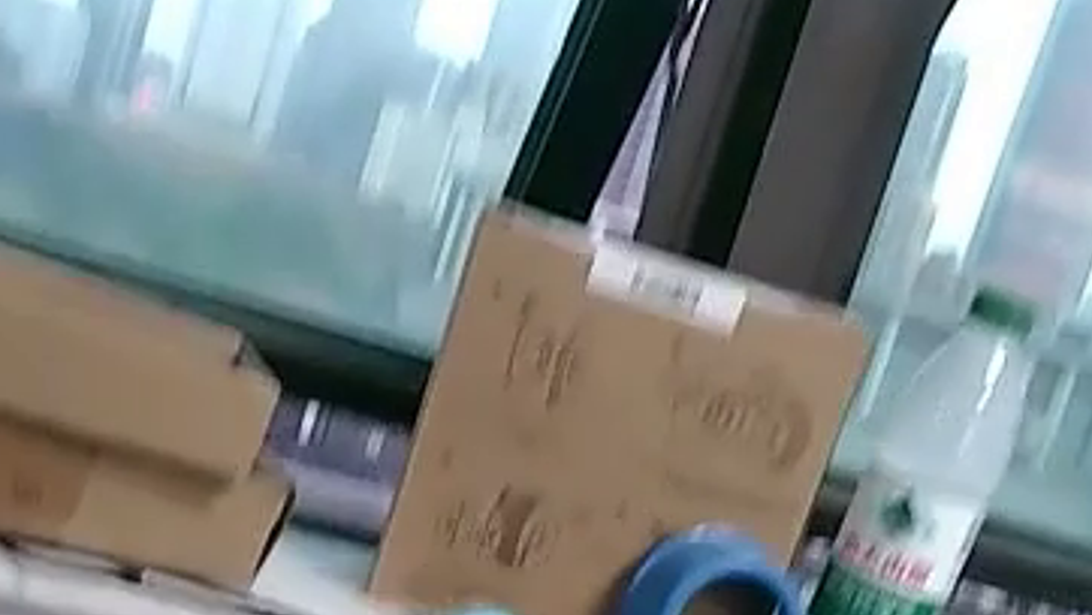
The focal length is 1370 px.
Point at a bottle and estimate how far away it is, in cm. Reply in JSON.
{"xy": [912, 544], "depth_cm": 66.9}
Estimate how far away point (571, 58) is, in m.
0.771
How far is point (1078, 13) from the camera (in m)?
0.863
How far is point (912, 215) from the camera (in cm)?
86.5
